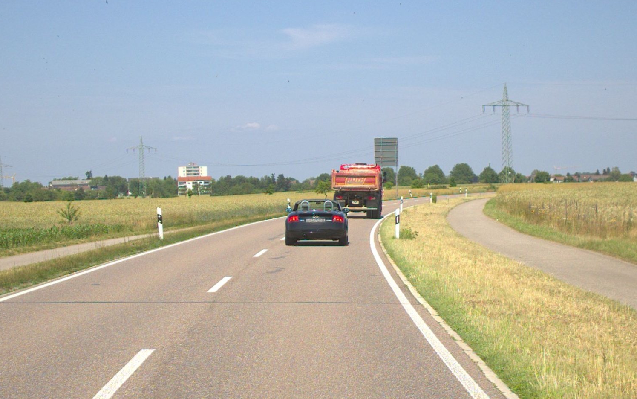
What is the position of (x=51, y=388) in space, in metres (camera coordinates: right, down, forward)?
(-2.07, 1.45, 11.26)

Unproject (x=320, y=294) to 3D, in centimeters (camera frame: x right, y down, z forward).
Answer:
(3, 140, 2166)

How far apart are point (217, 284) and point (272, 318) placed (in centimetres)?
640

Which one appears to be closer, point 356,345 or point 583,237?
point 356,345

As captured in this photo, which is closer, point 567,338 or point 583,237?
point 567,338

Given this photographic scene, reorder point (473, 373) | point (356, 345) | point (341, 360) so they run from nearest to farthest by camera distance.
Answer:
point (473, 373)
point (341, 360)
point (356, 345)

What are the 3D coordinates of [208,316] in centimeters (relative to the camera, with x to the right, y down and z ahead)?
(-133, 141, 1770)

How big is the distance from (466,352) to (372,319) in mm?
3339

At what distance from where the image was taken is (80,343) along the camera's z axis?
14.6 m

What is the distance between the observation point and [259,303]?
65.0 ft

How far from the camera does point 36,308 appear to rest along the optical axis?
18757 mm

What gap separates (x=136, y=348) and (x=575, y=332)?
4.95 m

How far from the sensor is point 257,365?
42.3ft

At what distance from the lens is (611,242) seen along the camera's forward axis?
42.8 meters

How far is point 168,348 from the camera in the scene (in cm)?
1421

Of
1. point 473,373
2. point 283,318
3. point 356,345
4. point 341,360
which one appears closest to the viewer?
point 473,373

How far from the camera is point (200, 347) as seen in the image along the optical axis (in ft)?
46.7

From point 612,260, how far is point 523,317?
20398 millimetres

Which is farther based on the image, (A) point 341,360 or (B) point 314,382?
(A) point 341,360

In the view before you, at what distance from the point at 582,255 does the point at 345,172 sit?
39.1 m

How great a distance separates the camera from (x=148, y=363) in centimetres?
1287

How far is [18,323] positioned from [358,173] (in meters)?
61.4

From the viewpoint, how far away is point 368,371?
12526 millimetres
